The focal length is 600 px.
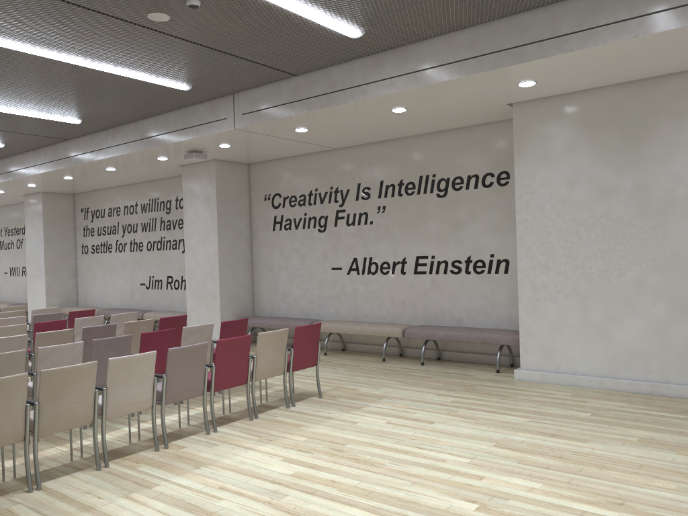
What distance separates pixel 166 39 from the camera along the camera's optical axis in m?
6.32

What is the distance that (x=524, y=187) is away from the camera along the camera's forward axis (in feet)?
24.6

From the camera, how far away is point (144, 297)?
14.0 m

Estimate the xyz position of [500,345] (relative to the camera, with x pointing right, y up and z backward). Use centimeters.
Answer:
(226, -125, -864)

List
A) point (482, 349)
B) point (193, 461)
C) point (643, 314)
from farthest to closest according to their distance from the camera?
point (482, 349) → point (643, 314) → point (193, 461)

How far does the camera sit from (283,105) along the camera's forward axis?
7.89m

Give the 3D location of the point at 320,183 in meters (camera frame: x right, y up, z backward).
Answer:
(-0.43, 1.35, -10.64)

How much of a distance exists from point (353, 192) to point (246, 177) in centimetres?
260

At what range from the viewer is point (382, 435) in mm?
5469

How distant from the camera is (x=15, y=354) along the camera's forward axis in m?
5.40

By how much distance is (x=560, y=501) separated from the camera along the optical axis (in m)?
3.91

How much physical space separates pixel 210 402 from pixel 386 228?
489 centimetres

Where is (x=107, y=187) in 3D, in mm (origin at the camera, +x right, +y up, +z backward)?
(-5793, 1752, -14616)

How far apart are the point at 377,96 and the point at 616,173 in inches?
114

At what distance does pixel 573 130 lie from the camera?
7102 mm

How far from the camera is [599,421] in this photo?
5.67m

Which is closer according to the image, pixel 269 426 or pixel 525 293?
pixel 269 426

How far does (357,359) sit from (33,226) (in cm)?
1059

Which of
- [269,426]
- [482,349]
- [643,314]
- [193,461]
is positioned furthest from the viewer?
[482,349]

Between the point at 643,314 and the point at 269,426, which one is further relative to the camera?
the point at 643,314

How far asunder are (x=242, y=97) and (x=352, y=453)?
211 inches

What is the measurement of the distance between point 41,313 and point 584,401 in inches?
350

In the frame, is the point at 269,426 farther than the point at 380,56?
No
